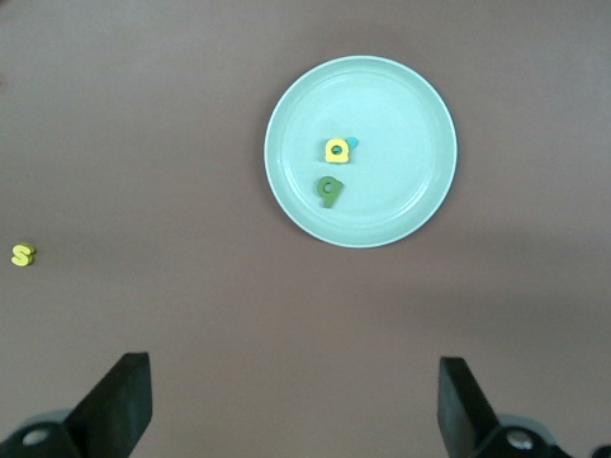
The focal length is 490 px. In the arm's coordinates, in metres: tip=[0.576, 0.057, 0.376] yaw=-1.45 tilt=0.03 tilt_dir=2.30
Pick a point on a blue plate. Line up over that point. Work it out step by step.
Blue plate: at (372, 100)
Going straight down, the gripper lands at: (327, 197)
Gap right in the picture ≈ 0.048 m
Gap up in the picture ≈ 0.102 m
Picture right, in the arm's axes = (cos(yaw), sin(yaw)) = (cos(-1.45), sin(-1.45)) = (0.121, -0.993)
Picture up, in the arm's axes = (-sin(yaw), cos(yaw)) = (0.993, 0.121)
Move = gap right × picture right + gap up × picture up = 0.048 × (0.121, -0.993) + 0.102 × (0.993, 0.121) = (0.107, -0.035) m
Target = tip + move = (0.576, 0.057) + (0.107, -0.035) = (0.683, 0.022) m
Distance to move = √(0.107² + (-0.035)²) = 0.113 m
Lined up before moving (within 0.02 m)? 0.113 ≥ 0.02, so no
